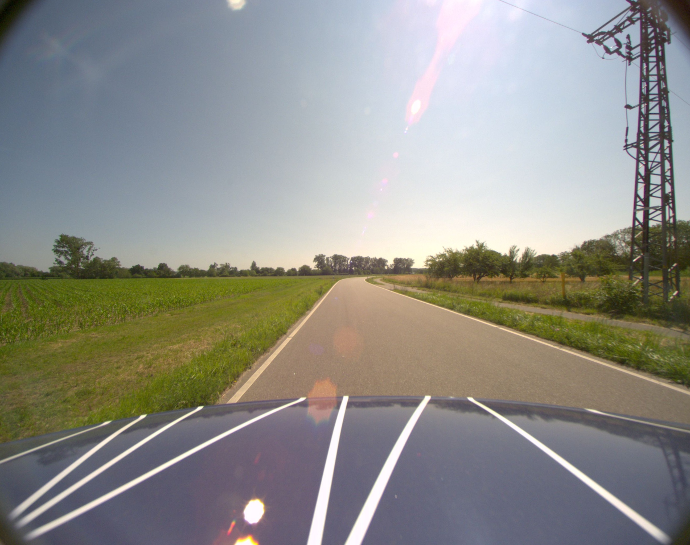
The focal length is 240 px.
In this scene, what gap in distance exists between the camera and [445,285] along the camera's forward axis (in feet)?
74.4

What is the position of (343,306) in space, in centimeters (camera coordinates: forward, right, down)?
(1222, -16, 160)

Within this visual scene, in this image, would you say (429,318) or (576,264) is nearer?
(429,318)

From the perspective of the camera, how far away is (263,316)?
1434 cm

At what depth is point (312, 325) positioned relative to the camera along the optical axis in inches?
317

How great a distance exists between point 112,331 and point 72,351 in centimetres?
244

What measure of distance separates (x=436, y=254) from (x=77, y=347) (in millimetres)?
35827

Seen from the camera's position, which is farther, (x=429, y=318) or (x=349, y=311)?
(x=349, y=311)

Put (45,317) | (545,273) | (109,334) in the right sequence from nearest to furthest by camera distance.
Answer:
1. (109,334)
2. (45,317)
3. (545,273)

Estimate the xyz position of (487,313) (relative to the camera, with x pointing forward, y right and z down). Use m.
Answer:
(8.57, 4.98, 1.35)

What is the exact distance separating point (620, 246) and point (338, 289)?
106 meters

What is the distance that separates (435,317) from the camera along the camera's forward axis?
9.03 metres

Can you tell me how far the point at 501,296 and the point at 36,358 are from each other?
21.4m

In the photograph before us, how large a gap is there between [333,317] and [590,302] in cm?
1202

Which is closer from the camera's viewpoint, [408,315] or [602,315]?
[408,315]

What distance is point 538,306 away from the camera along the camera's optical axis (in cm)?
1307

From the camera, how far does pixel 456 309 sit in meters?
10.3

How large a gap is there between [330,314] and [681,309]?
493 inches

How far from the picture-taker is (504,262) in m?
32.2

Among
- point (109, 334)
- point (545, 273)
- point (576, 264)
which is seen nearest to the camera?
point (109, 334)

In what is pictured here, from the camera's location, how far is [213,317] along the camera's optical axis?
13288mm

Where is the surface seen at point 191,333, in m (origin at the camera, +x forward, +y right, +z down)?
(10.13, -6.46, 2.44)

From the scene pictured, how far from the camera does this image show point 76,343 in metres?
8.31
